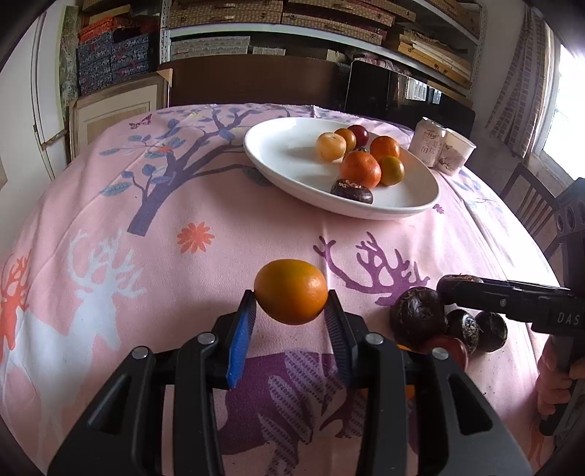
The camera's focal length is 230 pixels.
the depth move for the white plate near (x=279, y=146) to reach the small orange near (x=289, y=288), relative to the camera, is closer
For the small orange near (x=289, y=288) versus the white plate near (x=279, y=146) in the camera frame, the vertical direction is down.
